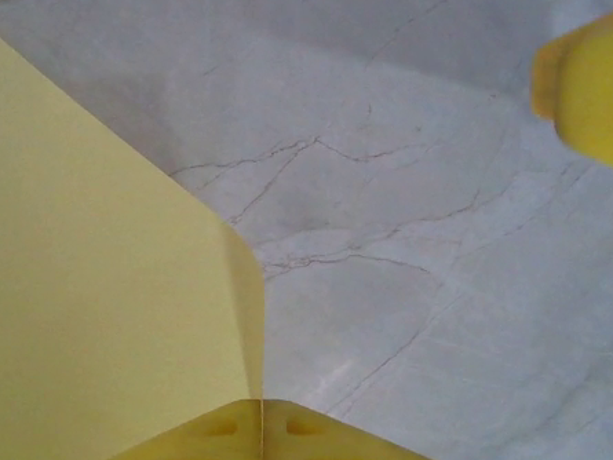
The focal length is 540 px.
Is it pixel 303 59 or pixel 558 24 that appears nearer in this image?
pixel 303 59

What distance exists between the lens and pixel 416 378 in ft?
0.571

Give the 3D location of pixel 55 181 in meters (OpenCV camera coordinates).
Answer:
(-0.063, -0.012, 0.131)

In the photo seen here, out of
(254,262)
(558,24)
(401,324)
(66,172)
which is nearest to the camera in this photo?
(66,172)

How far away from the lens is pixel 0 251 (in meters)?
0.123

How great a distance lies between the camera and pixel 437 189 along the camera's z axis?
188 millimetres

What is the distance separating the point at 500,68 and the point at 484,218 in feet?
0.196

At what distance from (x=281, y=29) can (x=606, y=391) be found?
0.178 metres

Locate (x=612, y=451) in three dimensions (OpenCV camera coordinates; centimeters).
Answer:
(11.3, 8.2, 21.0)

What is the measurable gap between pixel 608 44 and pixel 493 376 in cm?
14.0

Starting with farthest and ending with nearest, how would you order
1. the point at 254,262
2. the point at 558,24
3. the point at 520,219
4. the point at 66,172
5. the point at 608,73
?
the point at 558,24 > the point at 520,219 > the point at 254,262 > the point at 66,172 > the point at 608,73

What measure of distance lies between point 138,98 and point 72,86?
0.017 meters

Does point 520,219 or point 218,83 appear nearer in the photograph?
point 218,83

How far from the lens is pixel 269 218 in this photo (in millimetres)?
157

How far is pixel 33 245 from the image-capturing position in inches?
4.97

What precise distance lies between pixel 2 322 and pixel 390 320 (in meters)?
0.110

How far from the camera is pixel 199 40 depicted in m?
0.154

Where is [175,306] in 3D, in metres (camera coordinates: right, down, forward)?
(-0.035, 0.020, 0.141)

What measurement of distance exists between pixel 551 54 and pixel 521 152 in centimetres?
9.0

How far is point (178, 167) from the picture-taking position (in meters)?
0.147

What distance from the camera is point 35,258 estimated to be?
0.414 feet

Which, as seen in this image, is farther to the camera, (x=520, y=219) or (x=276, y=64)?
(x=520, y=219)

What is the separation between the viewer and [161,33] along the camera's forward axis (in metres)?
0.149
